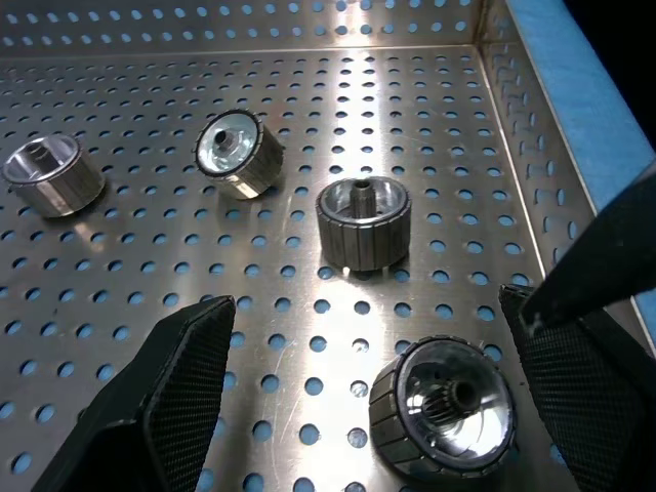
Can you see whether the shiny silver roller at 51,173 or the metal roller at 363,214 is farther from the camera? The farther one is the shiny silver roller.
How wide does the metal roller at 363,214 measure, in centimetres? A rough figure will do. Probably around 3 cm.
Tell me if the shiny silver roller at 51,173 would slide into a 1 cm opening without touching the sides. no
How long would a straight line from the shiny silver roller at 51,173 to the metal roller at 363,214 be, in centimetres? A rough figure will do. Looks like 14 cm.
